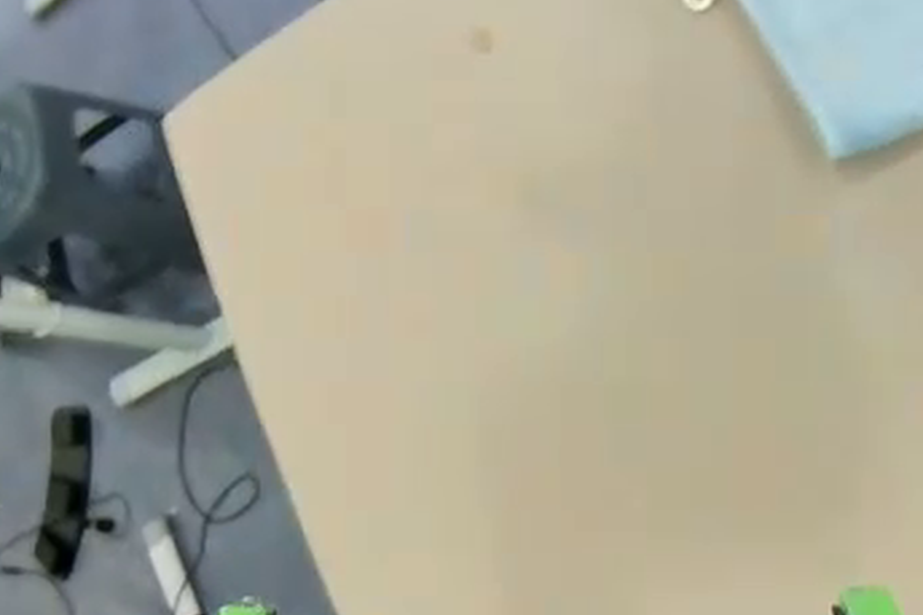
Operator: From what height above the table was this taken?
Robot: 57.2 centimetres
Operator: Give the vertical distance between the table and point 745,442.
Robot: 0.0 centimetres
